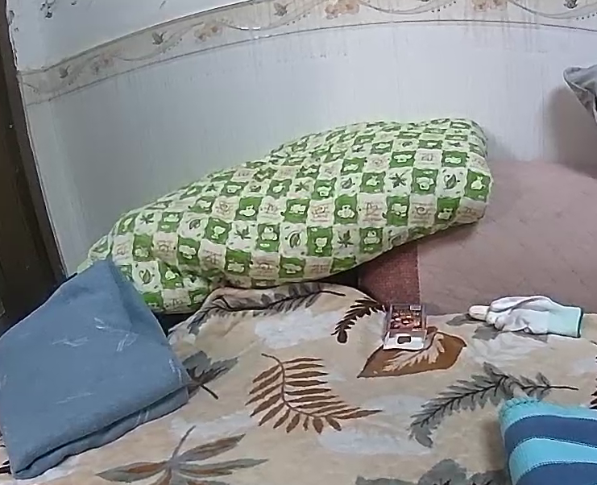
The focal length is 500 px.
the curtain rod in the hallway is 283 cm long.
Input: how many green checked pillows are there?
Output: just one
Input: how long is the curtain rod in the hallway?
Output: 283 cm
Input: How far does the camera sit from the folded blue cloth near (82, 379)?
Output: 22.3 in.
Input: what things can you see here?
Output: a green checked pillow, a leaf-print blanket, folded blue fabric, a small box, a white glove and a striped blue cloth
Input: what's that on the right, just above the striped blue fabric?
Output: it's a white glove with a light teal cuff.
